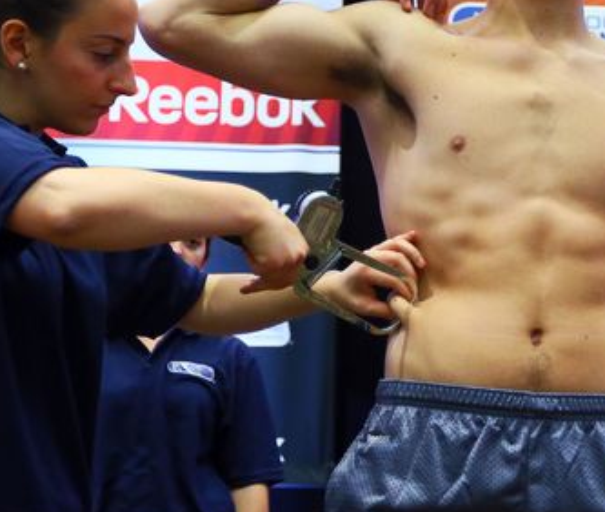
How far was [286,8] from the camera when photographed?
74.1 inches

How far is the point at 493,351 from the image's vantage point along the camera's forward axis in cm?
162

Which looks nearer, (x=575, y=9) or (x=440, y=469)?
(x=440, y=469)

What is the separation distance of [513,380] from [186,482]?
118 centimetres

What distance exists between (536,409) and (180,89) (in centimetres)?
240

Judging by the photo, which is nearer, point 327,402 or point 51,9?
point 51,9

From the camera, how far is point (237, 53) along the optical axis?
1.85m

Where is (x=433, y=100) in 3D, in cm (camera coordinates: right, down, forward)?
(19, -22, 177)

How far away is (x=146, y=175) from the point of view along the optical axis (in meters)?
1.30

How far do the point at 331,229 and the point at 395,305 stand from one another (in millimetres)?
238

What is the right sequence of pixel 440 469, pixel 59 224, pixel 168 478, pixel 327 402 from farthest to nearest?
pixel 327 402 > pixel 168 478 > pixel 440 469 > pixel 59 224

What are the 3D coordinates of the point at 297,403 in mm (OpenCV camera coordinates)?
(-16, 438, 3681)

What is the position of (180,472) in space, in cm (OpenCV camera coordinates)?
(-26, 46, 263)

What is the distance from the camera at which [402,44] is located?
1829 mm

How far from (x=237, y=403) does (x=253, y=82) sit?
1069mm

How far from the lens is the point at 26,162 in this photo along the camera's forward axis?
126 cm

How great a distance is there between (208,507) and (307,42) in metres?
1.21

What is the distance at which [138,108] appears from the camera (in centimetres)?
377

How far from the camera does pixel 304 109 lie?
382cm

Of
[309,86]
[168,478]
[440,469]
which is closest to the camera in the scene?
[440,469]

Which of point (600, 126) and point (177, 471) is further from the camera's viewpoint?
point (177, 471)

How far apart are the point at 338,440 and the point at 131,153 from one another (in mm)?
1098

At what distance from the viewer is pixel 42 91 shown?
1454mm
